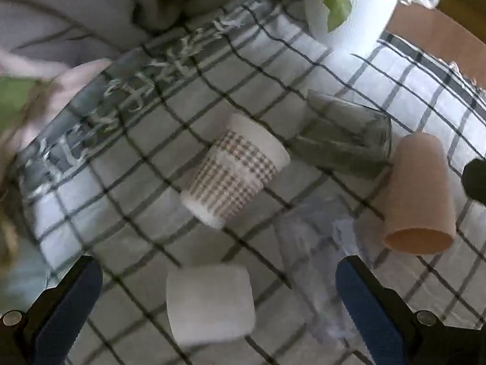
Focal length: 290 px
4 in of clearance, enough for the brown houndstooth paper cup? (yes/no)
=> Yes.
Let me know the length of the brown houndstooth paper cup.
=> 4 in.
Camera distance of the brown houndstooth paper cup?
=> 10 in.
